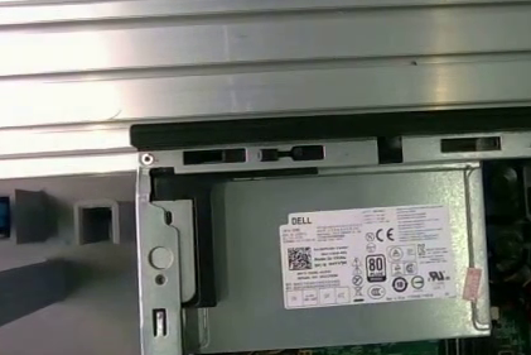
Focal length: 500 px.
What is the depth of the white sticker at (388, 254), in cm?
22.5
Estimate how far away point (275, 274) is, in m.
0.22
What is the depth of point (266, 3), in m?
0.39
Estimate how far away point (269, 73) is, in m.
0.39
